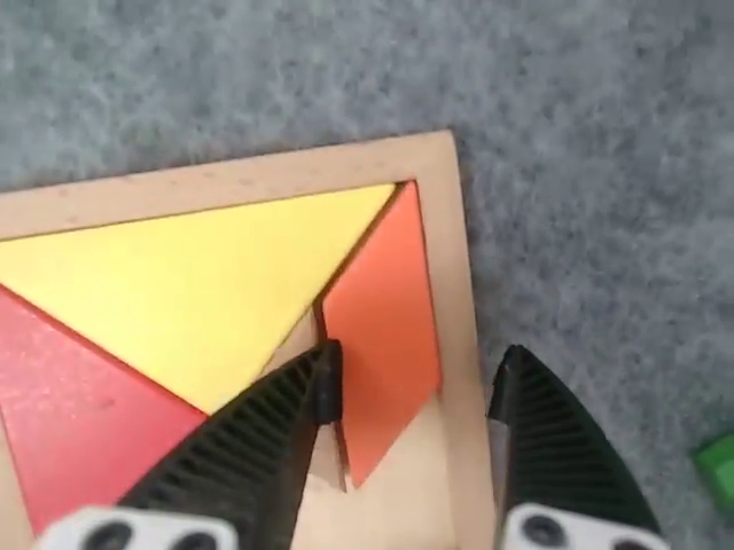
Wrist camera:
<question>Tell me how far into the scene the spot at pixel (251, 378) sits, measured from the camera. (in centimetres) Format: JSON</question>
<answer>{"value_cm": 12}</answer>
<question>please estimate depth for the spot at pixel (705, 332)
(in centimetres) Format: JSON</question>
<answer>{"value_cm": 14}</answer>
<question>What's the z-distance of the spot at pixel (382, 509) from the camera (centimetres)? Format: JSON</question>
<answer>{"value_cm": 14}</answer>
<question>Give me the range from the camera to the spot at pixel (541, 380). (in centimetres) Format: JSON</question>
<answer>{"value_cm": 11}</answer>
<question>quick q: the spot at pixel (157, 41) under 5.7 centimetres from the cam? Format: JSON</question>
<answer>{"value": false}</answer>
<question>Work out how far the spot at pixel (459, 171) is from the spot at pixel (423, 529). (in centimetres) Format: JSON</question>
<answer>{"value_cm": 10}</answer>
